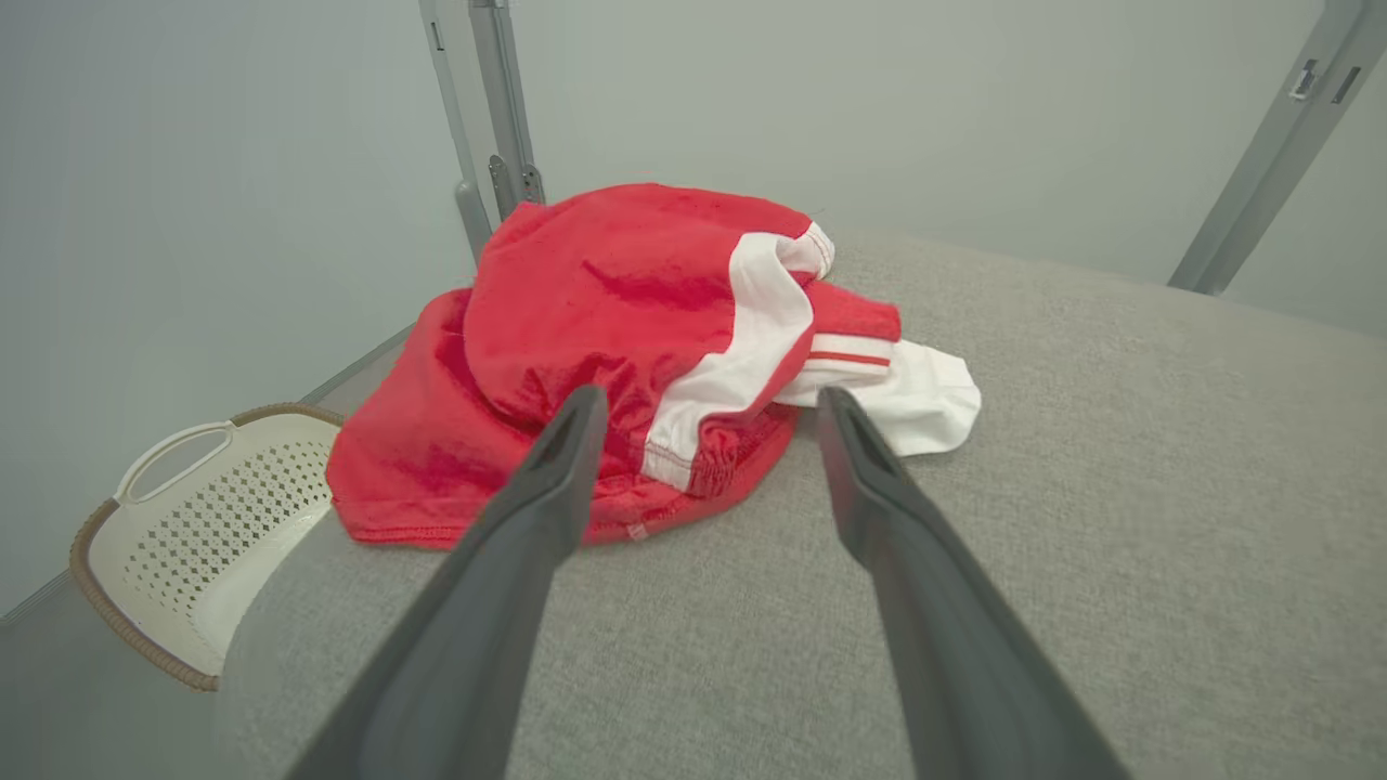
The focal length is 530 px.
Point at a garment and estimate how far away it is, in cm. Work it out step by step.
Pixel: (652, 294)
Edge pixels: (336, 443), (851, 293)
Span in the image = sqrt((851 - 336)^2 + (443 - 293)^2) = 536 px
Physical span ≈ 25.7 cm
Depth = focal length * physical span / span in the image = 530 * 25.7 / 536 = 25.4 cm
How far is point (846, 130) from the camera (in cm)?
65.6
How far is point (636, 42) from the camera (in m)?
0.678
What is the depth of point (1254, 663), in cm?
17.0
